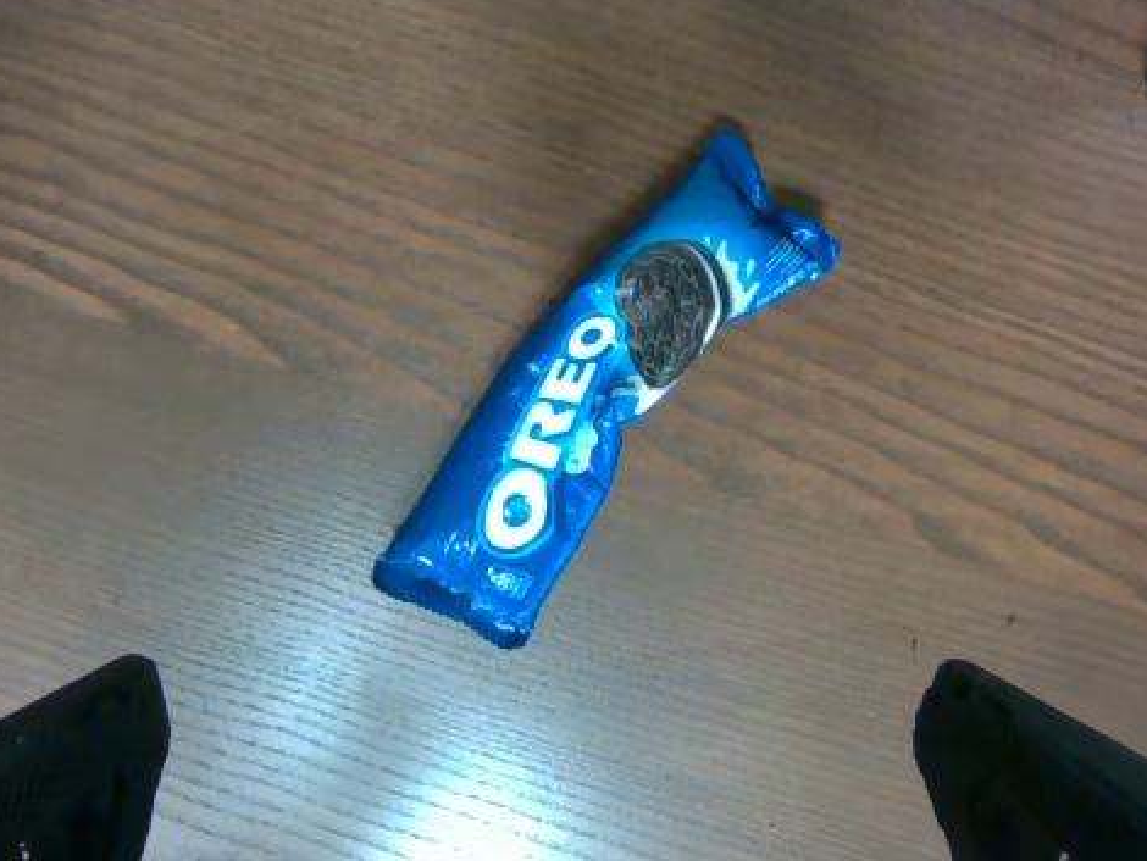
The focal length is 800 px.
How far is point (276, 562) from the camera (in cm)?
29.7
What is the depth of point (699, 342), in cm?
26.6
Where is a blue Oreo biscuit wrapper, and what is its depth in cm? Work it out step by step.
Location: (718, 252)
Edges: (430, 606), (768, 192)
Size in pixels = √((768 - 430)² + (606 - 192)²) = 534 px
Actual size ≈ 18.6 cm
Distance from the camera = focal length × actual size / size in pixels = 800 × 18.6 / 534 = 27.9 cm
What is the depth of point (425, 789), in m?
0.303
